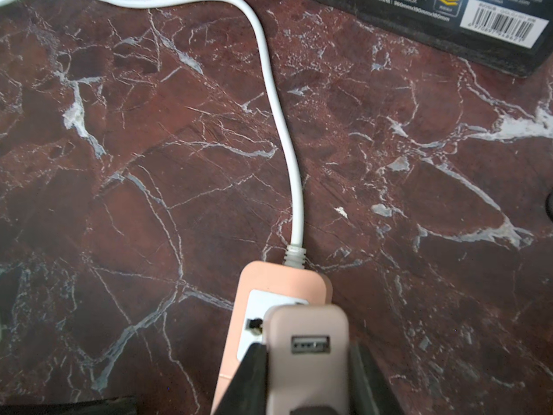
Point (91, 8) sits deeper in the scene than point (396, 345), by 14.6 centimetres.
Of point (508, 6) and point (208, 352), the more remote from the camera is point (208, 352).
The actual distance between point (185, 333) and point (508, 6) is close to 26.1 centimetres.
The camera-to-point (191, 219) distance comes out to 22.2 centimetres.
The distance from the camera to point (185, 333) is 20.3 centimetres.
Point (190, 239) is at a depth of 21.9 centimetres.
